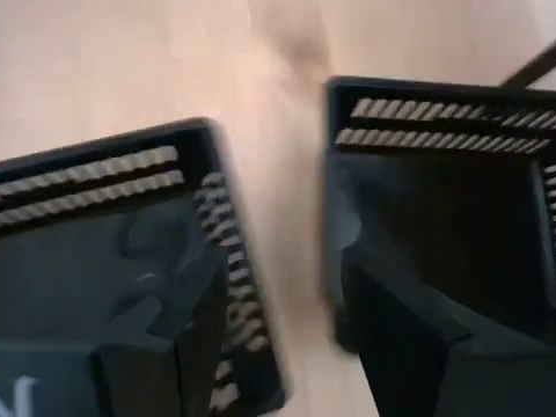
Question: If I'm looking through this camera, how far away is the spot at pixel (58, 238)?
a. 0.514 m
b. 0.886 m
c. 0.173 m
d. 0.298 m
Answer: c. 0.173 m

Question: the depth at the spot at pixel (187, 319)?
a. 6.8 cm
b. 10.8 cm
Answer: a. 6.8 cm

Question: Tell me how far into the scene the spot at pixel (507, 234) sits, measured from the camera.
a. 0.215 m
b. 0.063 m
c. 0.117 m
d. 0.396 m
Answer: a. 0.215 m

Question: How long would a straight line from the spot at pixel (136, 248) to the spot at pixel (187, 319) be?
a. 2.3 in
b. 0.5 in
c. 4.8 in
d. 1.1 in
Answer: c. 4.8 in

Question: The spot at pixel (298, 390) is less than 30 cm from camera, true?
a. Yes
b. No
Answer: a. Yes

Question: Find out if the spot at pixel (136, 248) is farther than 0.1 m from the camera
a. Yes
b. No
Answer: a. Yes

